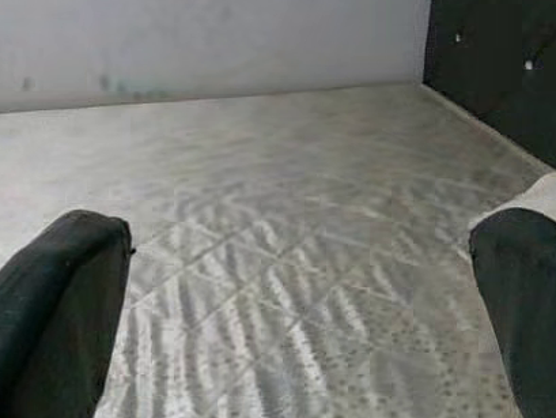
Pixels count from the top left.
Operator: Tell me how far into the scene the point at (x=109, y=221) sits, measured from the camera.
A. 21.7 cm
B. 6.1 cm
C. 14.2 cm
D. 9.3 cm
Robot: D
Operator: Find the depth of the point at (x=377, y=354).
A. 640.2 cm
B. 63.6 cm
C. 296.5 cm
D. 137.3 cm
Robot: B
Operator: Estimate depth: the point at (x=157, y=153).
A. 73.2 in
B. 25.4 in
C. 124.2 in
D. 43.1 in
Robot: D
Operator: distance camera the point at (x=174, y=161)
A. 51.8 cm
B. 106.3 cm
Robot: B
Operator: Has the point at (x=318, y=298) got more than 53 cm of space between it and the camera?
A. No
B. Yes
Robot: B
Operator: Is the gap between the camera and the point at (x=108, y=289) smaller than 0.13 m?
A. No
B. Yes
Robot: B
